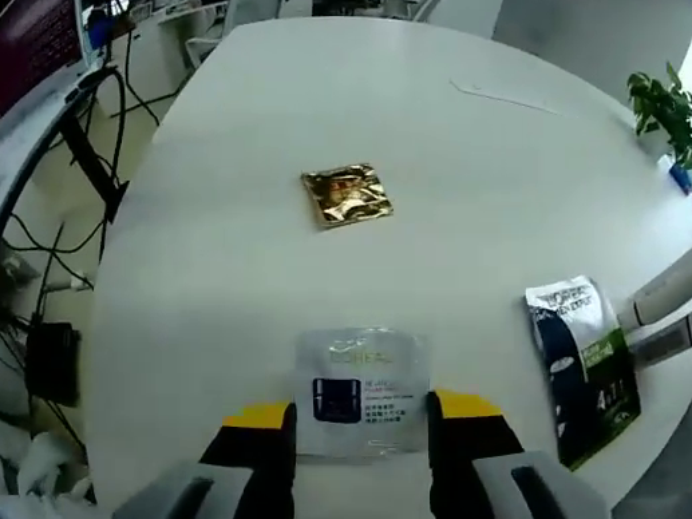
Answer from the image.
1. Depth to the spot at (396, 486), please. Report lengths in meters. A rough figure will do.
Approximately 0.12 meters.
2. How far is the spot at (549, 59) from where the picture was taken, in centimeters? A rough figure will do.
Approximately 186 centimeters.
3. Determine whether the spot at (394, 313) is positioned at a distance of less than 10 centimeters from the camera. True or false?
False.
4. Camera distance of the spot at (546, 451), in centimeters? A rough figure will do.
Approximately 13 centimeters.
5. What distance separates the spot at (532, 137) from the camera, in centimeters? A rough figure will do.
Approximately 32 centimeters.
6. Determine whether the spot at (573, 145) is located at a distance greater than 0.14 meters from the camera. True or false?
True.
